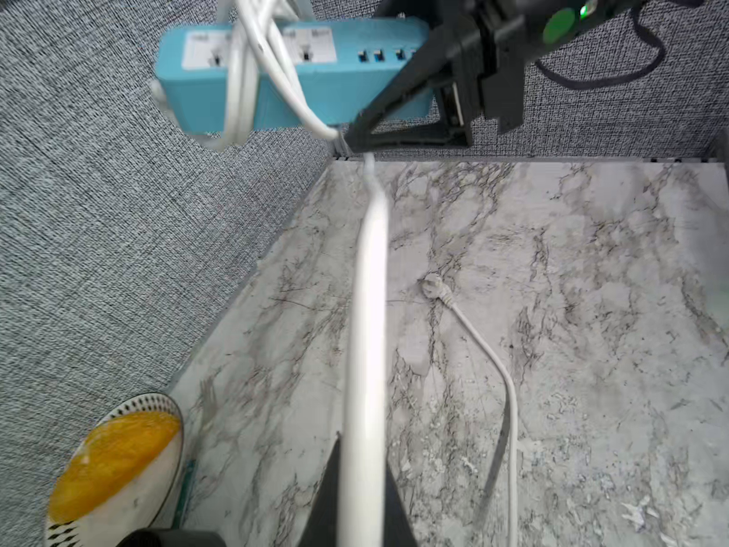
Q: Which one's further back, pixel (679, 393) or pixel (539, 65)?
A: pixel (539, 65)
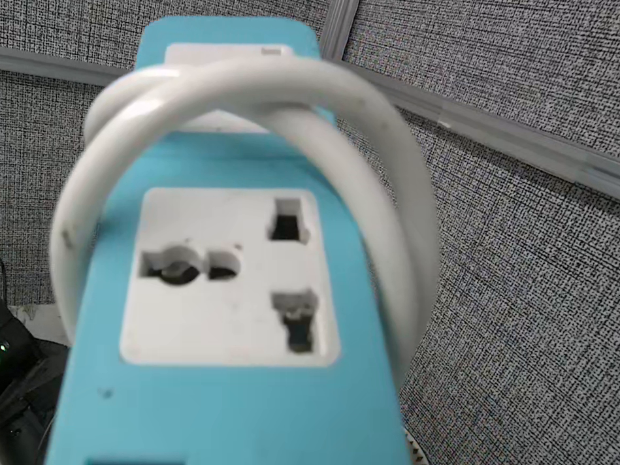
Q: Which one's further back, pixel (475, 166) or pixel (261, 184)?
A: pixel (475, 166)
